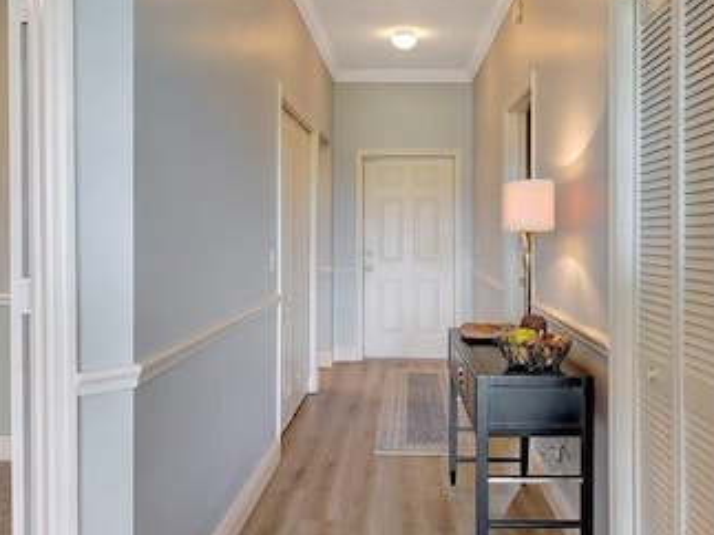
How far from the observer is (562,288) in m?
2.92

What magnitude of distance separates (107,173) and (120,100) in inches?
7.3

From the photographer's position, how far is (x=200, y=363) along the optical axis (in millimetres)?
2507

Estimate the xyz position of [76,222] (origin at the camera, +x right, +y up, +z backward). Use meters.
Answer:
(-0.68, 0.11, -1.78)

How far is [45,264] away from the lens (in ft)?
5.72

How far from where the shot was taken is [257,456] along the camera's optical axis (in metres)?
3.42

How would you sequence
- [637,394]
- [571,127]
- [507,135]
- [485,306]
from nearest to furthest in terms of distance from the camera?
[637,394], [571,127], [507,135], [485,306]

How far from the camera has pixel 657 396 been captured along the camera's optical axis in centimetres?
196

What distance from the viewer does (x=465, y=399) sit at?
281cm

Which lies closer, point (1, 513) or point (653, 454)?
point (653, 454)

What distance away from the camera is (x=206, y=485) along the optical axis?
2.56 m

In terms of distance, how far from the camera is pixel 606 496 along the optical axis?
2321 millimetres

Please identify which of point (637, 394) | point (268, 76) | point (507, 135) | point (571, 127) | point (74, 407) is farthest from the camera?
point (507, 135)

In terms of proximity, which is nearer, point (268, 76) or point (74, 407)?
point (74, 407)

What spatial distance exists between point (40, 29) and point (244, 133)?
148 centimetres

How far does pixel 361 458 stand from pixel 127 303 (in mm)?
2373

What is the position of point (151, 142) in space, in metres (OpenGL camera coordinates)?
(-0.56, 0.34, -1.99)

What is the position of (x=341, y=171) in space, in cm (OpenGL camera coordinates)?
(-13, 91, -678)

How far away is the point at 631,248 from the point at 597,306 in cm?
37

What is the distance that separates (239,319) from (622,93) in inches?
70.5

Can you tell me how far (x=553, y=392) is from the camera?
7.57 feet

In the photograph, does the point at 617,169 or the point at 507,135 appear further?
the point at 507,135

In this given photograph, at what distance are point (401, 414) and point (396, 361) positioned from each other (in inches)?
75.0
